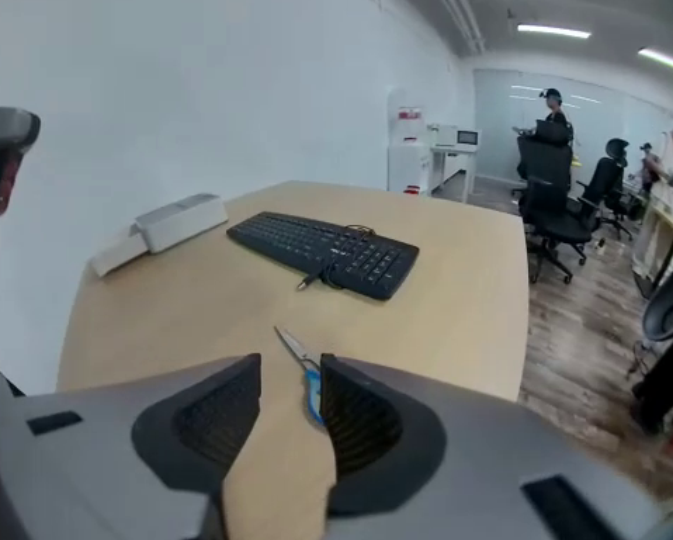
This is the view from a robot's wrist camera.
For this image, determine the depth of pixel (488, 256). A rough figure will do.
377 millimetres

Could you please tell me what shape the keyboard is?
The keyboard is a long, flat rectangle.

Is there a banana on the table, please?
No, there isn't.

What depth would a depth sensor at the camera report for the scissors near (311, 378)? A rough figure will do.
199 millimetres

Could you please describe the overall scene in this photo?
A gripper reaches over a light wooden table in an office-like room, with a few everyday items lying on the tabletop. Behind the table there are black office chairs, a wood-look floor and a microwave on a stand. A person in a dark cap is visible in the background.

